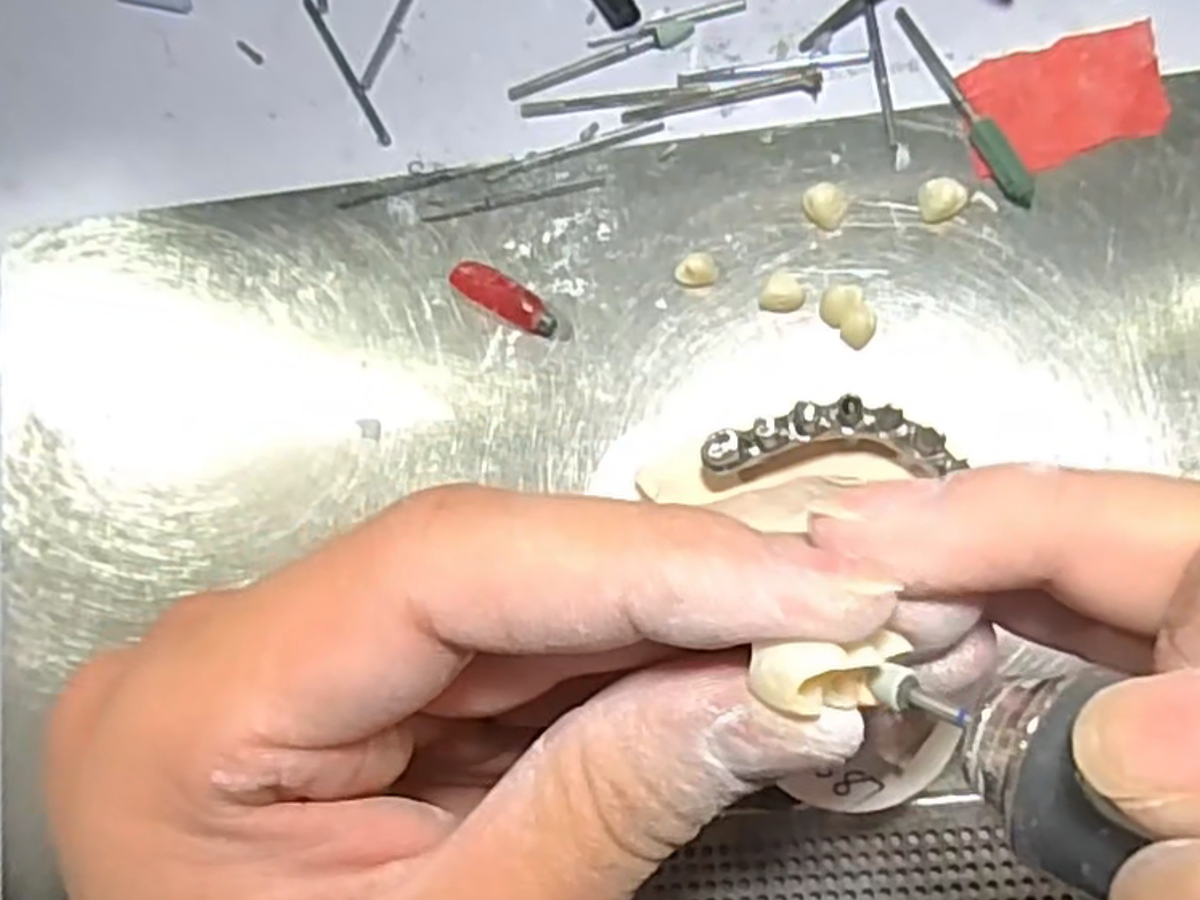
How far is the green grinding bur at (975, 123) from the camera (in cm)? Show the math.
Edges: (902, 7), (1030, 207)
Real span ~ 5.3 cm
Apparent span = sqrt((1030 - 902)**2 + (207 - 7)**2) = 237 px
Focal length ~ 990 px
Depth = focal length * real span / apparent span = 990 * 5.3 / 237 = 22.1 cm
